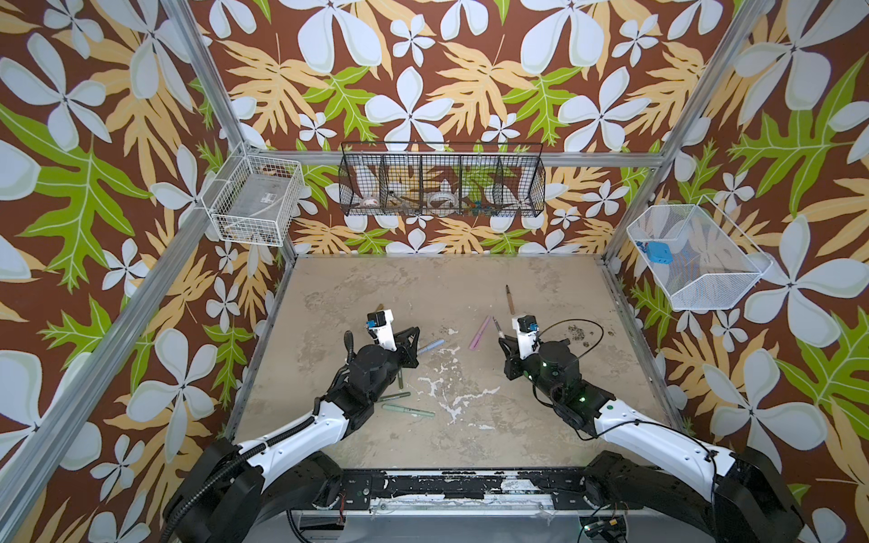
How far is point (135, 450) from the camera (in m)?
0.600
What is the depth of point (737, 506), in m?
0.403
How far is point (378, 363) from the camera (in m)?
0.612
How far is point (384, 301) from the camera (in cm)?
109.7
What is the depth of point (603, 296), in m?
1.126
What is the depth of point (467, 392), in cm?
90.6
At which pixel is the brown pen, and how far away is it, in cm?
(510, 302), 109.6 cm
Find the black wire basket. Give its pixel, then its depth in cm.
(422, 178), 98.4 cm
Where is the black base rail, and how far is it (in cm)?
(564, 488), 75.9 cm
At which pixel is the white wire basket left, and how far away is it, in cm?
(255, 200), 87.7 cm
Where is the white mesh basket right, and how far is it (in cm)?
(703, 263), 82.2 cm
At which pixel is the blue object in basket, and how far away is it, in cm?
(657, 252), 87.5 cm
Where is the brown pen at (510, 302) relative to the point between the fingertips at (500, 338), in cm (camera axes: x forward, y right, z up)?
27.4, 8.7, 8.1
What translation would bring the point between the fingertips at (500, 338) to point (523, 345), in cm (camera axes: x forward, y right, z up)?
-10.7, 2.8, 0.1
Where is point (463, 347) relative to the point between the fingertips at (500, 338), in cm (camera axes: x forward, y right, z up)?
16.5, -7.8, -5.0
